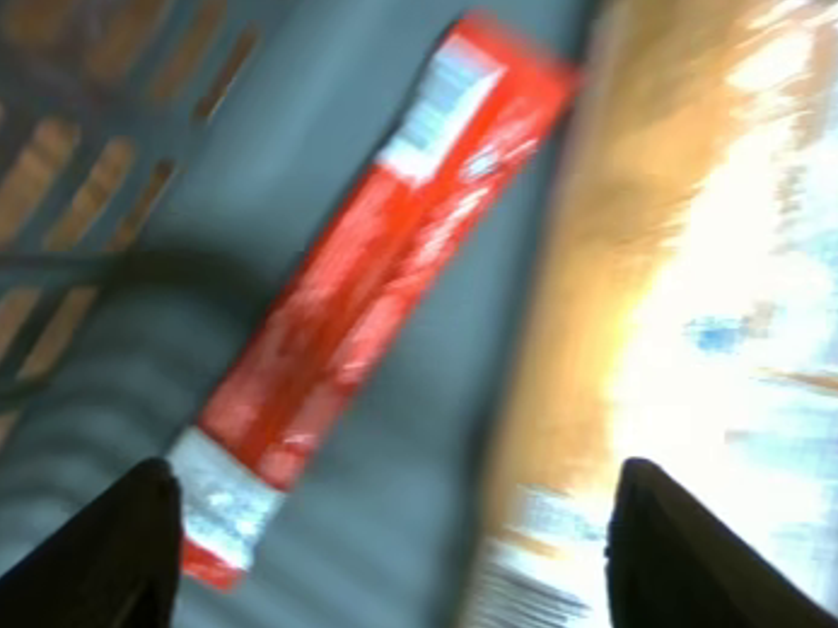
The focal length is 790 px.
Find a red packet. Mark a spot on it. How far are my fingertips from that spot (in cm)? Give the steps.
Where the fingertips would meet: pixel (375, 502), depth ≈ 9.5 cm
Red packet: pixel (491, 97), depth ≈ 19.0 cm
Forward = object depth − fingertip depth = 19.0 − 9.5 = 9.5 cm
Right of the fingertips ≈ 2.7 cm
Down from the fingertips ≈ -6.4 cm
Straight-line distance = √(forward² + right² + down²) = √(9.5² + 2.7² + (-6.4)²) = 11.8 cm
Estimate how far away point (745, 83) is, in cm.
16.6
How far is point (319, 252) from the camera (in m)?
0.20
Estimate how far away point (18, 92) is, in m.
0.12
